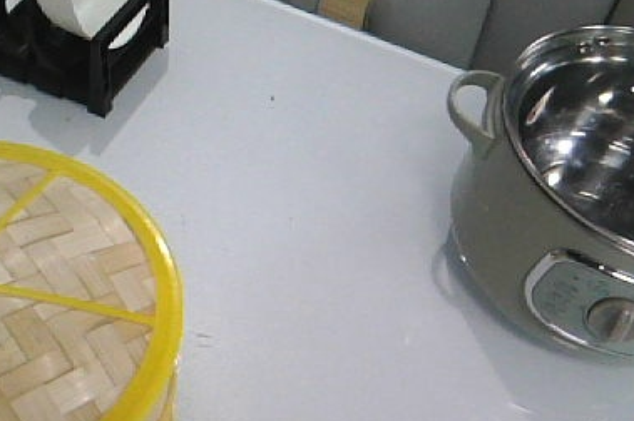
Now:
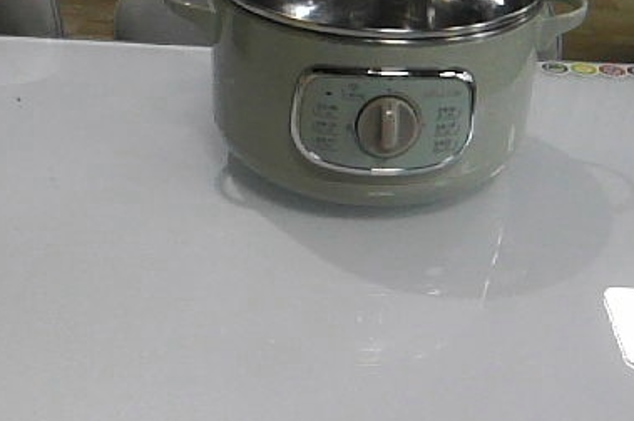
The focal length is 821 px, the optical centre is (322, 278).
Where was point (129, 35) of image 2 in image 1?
[384, 27]
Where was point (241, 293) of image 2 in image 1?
[431, 414]
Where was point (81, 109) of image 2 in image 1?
[325, 127]
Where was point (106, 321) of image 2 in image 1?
[314, 411]
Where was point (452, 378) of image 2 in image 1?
out of view
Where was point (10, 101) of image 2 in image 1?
[264, 96]
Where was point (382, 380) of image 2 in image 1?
out of view
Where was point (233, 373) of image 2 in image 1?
out of view
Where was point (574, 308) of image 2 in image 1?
out of view
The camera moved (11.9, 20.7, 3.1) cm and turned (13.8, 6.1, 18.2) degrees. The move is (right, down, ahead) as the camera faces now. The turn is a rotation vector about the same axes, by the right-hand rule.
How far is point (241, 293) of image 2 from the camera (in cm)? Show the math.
In image 1: (431, 414)
Lens distortion: small
With the camera's turn undone = (431, 414) rotated by (-13.8, -6.1, -18.2) degrees = (420, 593)
Shift in y = 593 − 293 = 300 px
Pixels from centre = 593 − 278 = 315 px
Depth = (focal length × move down − pixels from centre × move ahead) ÷ shift = (821 × 20.7 − 315 × 3.1) ÷ 300 = (16994.7 − 976.5) ÷ 300 = 16018.2 ÷ 300 = 53.4 cm
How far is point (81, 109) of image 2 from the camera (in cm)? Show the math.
In image 1: (325, 127)
Lens distortion: small
With the camera's turn undone = (325, 127) rotated by (-13.8, -6.1, -18.2) degrees = (223, 343)
Shift in y = 343 − 109 = 234 px
Pixels from centre = 343 − 278 = 65 px
Depth = (focal length × move down − pixels from centre × move ahead) ÷ shift = (821 × 20.7 − 65 × 3.1) ÷ 234 = (16994.7 − 201.5) ÷ 234 = 16793.2 ÷ 234 = 71.8 cm
